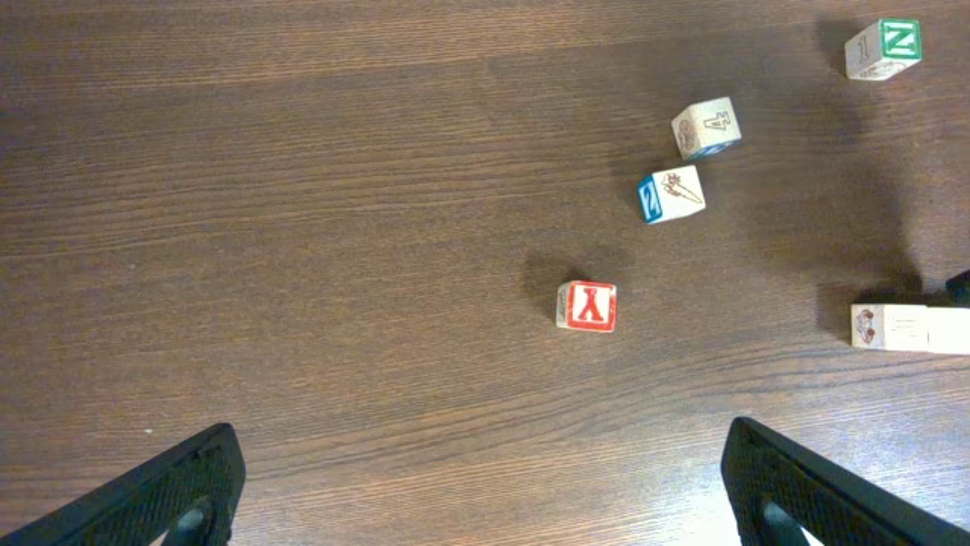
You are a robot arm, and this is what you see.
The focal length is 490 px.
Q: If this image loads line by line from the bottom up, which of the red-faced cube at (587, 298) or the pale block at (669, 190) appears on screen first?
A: the red-faced cube
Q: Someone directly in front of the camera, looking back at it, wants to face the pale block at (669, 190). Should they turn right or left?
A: left
